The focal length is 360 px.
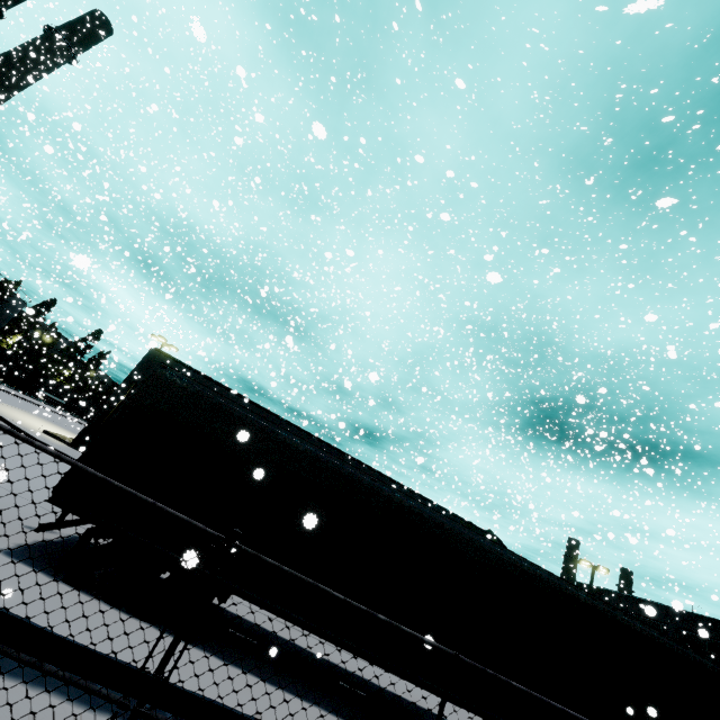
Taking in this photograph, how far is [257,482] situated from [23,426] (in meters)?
21.7

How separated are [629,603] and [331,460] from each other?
74.9 meters

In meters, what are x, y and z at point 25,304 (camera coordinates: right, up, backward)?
(-64.32, 10.70, -69.19)

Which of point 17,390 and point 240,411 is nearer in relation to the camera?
point 240,411

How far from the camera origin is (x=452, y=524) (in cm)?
757

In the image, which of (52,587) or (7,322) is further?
(7,322)

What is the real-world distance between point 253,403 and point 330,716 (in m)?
22.1

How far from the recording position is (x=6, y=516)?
6.99m

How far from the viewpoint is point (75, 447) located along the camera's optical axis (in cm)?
2236

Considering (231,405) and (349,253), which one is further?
(231,405)

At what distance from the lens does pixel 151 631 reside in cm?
552

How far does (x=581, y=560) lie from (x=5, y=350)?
72.0 metres

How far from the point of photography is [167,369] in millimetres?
7148

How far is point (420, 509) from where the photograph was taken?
749cm

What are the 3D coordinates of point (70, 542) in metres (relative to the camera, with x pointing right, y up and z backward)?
(-5.92, -3.74, -7.36)

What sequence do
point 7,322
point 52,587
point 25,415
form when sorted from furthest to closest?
point 7,322 > point 25,415 > point 52,587

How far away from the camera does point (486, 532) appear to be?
28.6m

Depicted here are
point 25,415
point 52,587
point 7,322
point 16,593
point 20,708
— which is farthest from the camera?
point 7,322

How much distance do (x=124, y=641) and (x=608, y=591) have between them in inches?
3133

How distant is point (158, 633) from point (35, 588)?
6.01ft

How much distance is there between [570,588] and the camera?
777 cm

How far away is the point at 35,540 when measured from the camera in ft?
21.7

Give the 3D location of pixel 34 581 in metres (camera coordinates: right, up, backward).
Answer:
(-4.72, -3.21, -5.22)
